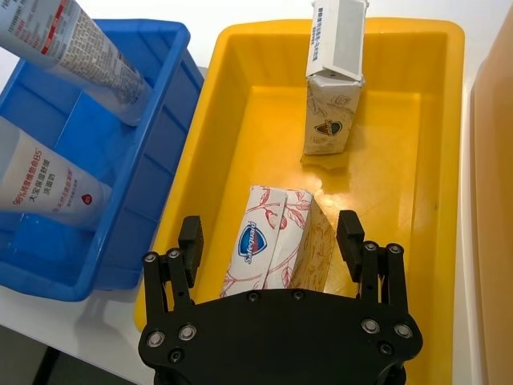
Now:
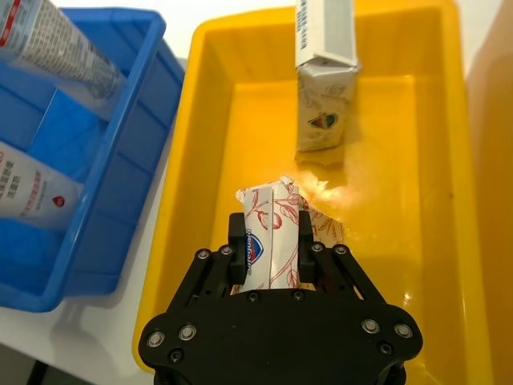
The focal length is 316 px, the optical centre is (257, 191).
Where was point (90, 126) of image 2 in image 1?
[112, 129]
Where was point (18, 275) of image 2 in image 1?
[47, 268]
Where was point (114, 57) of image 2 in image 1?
[138, 65]
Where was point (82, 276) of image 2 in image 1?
[109, 269]
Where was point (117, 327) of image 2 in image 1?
hidden
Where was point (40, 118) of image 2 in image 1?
[65, 121]
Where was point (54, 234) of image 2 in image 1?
[78, 231]
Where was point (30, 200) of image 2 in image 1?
[62, 197]
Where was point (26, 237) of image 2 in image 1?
[51, 234]
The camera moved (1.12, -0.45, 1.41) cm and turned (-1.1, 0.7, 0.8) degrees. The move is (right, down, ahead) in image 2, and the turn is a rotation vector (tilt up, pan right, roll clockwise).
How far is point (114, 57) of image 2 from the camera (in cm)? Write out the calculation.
Match in image 1: (138, 65)
Lens distortion: small
With the camera's turn undone = (138, 65) rotated by (1.1, -0.7, -0.8) degrees = (131, 59)
Shift in x = 131 - 114 = 17 px
Pixels from centre = 131 - 257 = -126 px
Depth = (focal length * move right - pixels from centre * move ahead) / shift = (316 * 1.12 - (-126) * 1.41) / 17 = (353.92 - (-177.66)) / 17 = 531.58 / 17 = 31.3 cm
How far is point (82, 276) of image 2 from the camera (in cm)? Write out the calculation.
Match in image 1: (109, 269)
Lens distortion: small
With the camera's turn undone = (109, 269) rotated by (1.1, -0.7, -0.8) degrees = (106, 265)
Shift in x = 106 - 82 = 24 px
Pixels from centre = 106 - 257 = -151 px
Depth = (focal length * move right - pixels from centre * move ahead) / shift = (316 * 1.12 - (-151) * 1.41) / 24 = (353.92 - (-212.91)) / 24 = 566.83 / 24 = 23.6 cm
